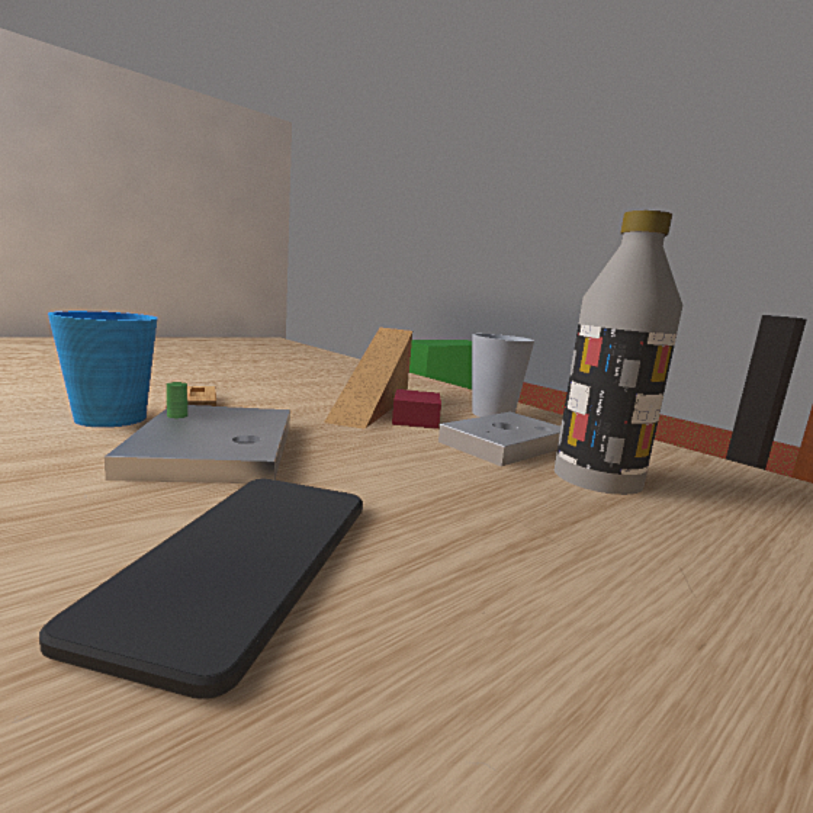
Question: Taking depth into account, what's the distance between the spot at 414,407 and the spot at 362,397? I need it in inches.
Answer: 2 inches

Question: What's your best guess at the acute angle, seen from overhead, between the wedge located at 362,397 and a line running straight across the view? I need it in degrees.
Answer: 75 deg

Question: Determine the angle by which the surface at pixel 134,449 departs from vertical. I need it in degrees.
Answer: 89 deg

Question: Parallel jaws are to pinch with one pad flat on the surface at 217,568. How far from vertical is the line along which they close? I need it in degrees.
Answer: 0 deg

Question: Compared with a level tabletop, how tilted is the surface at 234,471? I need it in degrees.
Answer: 90 deg

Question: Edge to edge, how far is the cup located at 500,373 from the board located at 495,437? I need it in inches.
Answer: 1 inch

